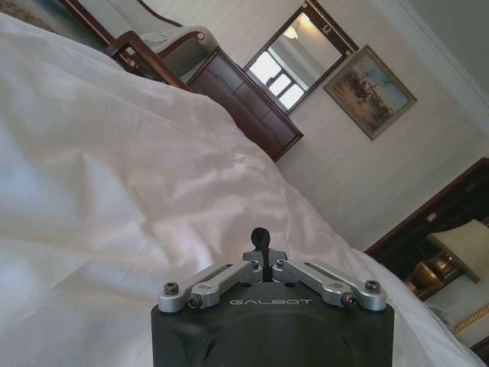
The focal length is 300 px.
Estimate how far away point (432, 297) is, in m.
2.343
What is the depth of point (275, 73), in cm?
320.3
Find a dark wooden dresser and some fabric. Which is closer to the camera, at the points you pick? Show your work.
Dark wooden dresser: pixel (219, 79), depth: about 281.2 cm
Fabric: pixel (134, 186), depth: about 31.7 cm
Compare the depths: 31.7 < 281.2
Answer: fabric
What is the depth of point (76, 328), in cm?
15.6
